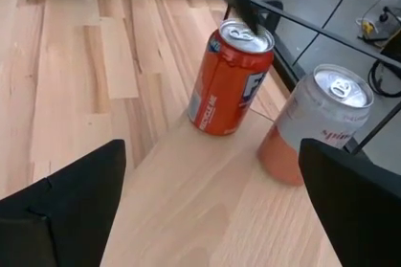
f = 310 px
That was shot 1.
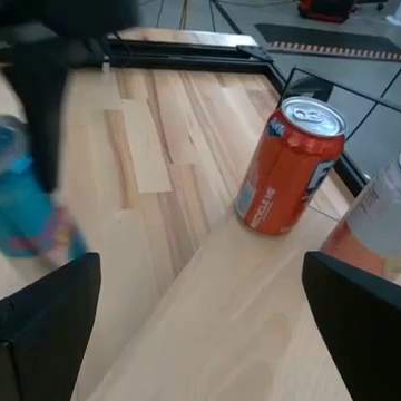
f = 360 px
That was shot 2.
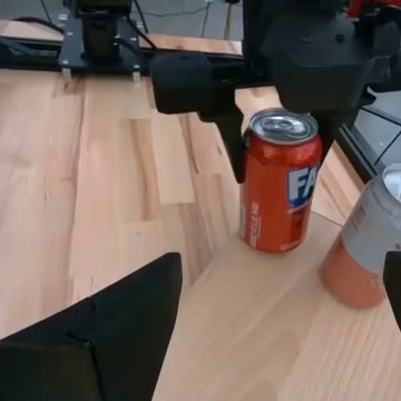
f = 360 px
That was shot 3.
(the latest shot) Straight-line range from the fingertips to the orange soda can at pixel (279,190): 18.8 centimeters.
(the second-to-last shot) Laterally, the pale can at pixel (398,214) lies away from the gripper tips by 15.1 centimeters to the right.
